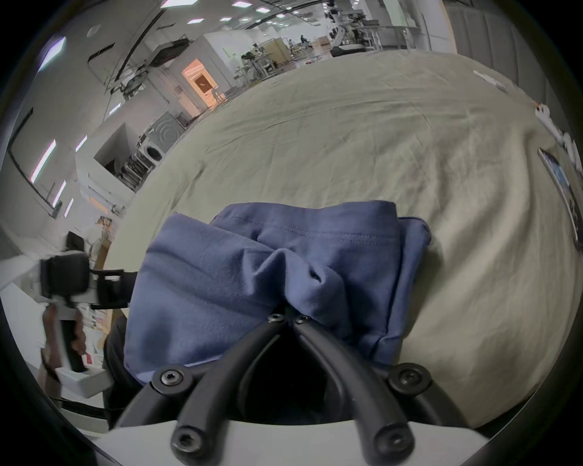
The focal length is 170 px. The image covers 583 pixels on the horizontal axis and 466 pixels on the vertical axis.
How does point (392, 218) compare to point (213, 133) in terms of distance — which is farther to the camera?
point (213, 133)

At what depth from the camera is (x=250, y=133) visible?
0.920ft

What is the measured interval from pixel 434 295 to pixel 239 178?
233mm

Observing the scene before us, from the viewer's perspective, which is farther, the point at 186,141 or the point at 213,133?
the point at 186,141

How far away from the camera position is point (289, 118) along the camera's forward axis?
9.74 inches

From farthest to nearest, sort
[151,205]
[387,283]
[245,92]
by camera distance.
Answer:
[245,92]
[151,205]
[387,283]

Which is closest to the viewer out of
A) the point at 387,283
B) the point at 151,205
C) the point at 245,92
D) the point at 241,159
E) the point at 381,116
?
the point at 387,283

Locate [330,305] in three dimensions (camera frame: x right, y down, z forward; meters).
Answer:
(0.019, 0.037, 0.081)

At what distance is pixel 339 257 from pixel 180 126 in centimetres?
312.2

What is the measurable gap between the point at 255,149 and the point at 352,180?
166 millimetres

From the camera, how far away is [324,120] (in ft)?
0.667

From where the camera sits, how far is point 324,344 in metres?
0.064

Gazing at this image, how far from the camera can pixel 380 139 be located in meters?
0.147

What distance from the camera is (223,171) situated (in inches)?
9.68

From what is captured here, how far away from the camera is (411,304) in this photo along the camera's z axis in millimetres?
79

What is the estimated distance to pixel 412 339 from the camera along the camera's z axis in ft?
0.227

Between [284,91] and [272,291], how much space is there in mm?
500

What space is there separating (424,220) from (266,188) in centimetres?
15.0

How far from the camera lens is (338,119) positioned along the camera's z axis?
0.193 m

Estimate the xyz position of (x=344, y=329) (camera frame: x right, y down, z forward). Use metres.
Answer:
(0.030, 0.055, 0.085)

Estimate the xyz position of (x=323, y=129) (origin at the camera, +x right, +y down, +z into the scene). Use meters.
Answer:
(0.041, -0.132, 0.192)

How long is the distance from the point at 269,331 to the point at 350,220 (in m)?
0.075

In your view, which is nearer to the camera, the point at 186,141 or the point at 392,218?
the point at 392,218
